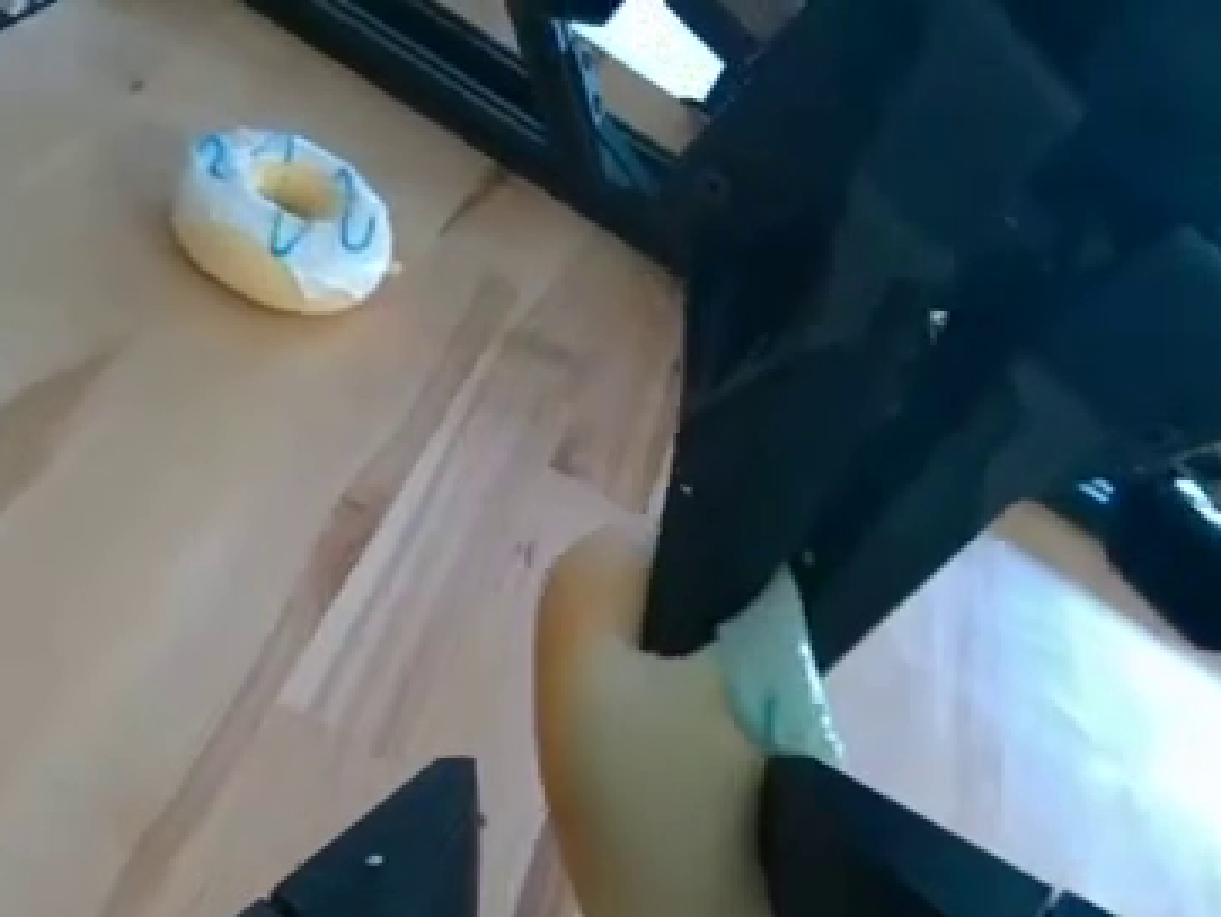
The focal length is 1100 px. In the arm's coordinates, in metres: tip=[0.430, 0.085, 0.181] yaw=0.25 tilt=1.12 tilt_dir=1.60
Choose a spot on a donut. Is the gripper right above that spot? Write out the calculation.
Donut: pixel (657, 844)
Where the gripper would land: (625, 822)
Error right in the image: about 0.005 m
Error up in the image: about -0.001 m
Image right, in the arm's axes = (cos(yaw), sin(yaw)) = (cos(0.25), sin(0.25)) = (0.969, 0.247)
Image up, in the arm's axes = (-sin(yaw), cos(yaw)) = (-0.247, 0.969)
Move = error right * image right + error up * image up = 0.005 * (0.969, 0.247) + (-0.001) * (-0.247, 0.969) = (0.005, 0.000) m
Goal = tip + move = (0.430, 0.085) + (0.005, 0.000) = (0.435, 0.085) m
Length of the move = sqrt(0.005^2 + 0.000^2) = 0.005 m
Lined up (within 0.02 m)? 0.005 < 0.02, so yes
